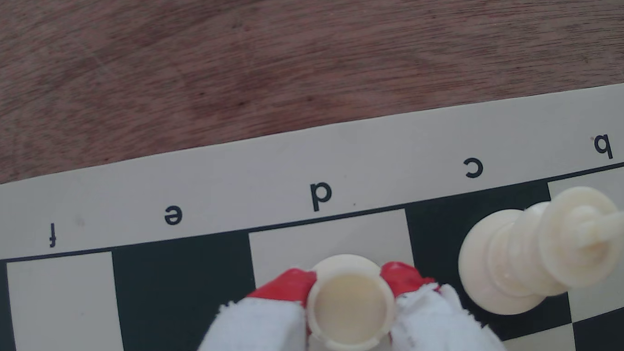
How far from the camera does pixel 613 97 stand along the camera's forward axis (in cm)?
13.6

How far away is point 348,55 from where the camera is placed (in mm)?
146

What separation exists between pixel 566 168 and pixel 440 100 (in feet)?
0.124

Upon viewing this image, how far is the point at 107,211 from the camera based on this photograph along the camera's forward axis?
0.142 m

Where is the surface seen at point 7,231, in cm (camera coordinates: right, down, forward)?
(-9.0, 1.7, 14.3)

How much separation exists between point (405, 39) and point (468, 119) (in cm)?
2.7

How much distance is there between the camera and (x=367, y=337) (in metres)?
0.113

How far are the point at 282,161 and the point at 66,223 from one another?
2.46 inches

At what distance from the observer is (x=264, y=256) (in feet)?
0.443

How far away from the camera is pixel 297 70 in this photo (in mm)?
146

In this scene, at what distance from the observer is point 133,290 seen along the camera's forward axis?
136 mm

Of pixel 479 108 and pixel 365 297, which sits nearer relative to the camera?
pixel 365 297

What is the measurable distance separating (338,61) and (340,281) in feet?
0.200

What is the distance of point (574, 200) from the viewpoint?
0.080 meters

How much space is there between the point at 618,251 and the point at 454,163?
6.3cm

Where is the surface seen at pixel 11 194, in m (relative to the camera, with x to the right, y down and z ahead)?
(-0.090, 0.006, 0.146)

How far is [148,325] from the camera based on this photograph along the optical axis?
0.438 ft

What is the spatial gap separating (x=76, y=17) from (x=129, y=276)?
0.084 m

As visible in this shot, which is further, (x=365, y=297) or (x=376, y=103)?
(x=376, y=103)

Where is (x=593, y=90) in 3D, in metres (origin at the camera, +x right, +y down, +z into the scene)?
(0.077, -0.023, 0.137)
